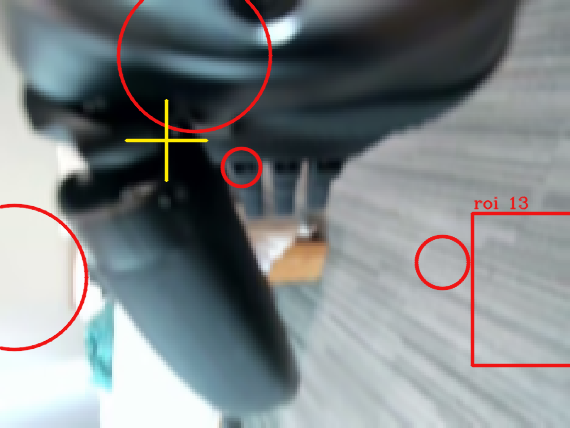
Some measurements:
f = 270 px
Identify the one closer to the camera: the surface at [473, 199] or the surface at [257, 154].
the surface at [257, 154]
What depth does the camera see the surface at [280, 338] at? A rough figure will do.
9 cm
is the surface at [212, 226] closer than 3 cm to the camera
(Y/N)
N
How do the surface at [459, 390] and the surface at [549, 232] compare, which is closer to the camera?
the surface at [549, 232]
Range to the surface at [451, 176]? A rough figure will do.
67 cm
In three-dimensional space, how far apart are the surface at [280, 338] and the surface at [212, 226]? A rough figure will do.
4 cm
